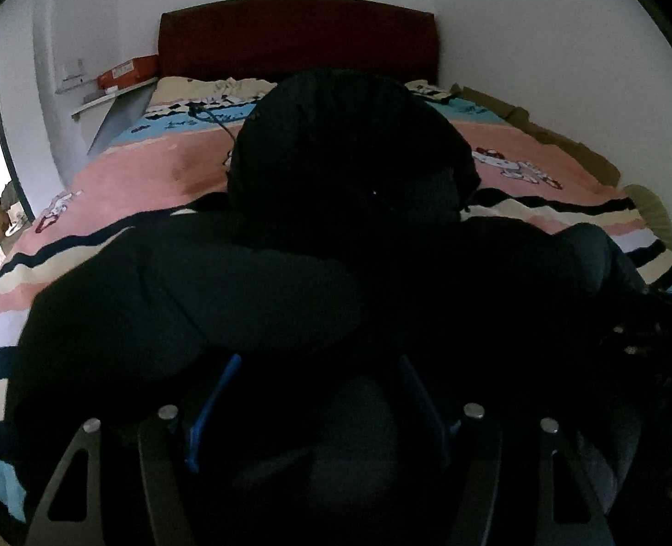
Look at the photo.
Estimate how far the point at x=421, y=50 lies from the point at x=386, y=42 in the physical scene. Around 22.3 centimetres
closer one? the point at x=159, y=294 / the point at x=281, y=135 The point at x=159, y=294
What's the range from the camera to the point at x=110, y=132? Around 82.9 centimetres
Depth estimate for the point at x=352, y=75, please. Around 29.7 centimetres
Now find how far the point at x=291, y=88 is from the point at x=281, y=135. Around 8.3 centimetres
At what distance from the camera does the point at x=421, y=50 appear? Around 113.4 centimetres
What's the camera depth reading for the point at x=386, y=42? Around 107.1 centimetres
